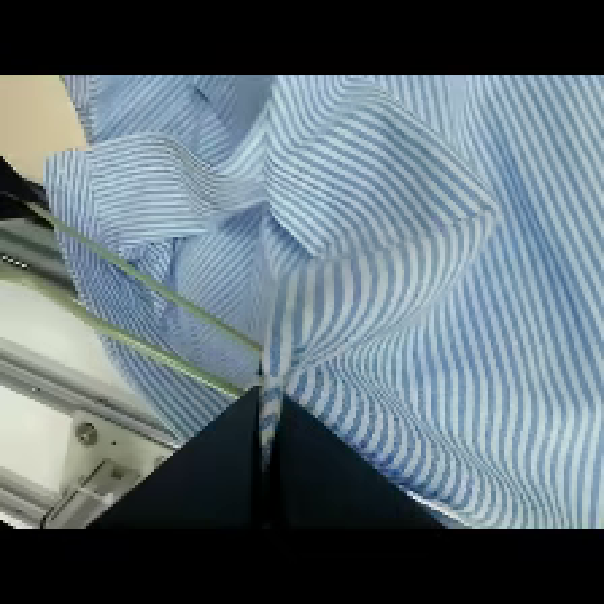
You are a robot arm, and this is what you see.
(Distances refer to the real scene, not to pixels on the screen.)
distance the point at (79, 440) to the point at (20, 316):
4.9 inches
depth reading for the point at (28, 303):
20.6 inches
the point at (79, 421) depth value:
21.8 inches
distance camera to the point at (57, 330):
20.7 inches
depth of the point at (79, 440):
22.1 inches
